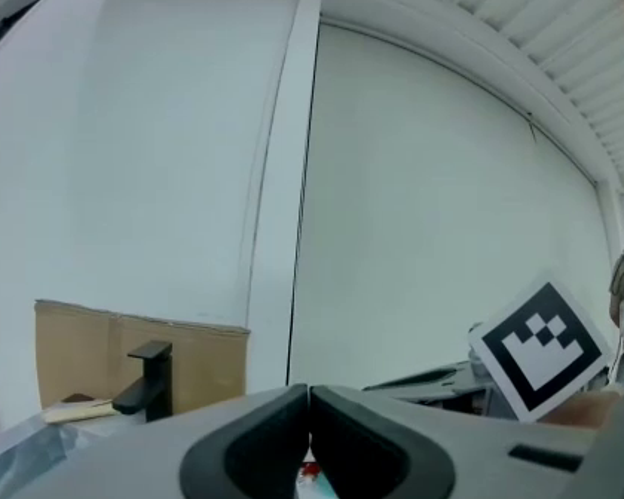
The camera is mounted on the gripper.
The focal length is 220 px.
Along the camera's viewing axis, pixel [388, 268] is 821 millimetres out.
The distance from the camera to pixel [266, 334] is 458 millimetres.
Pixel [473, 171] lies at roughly 1057 millimetres from the camera.
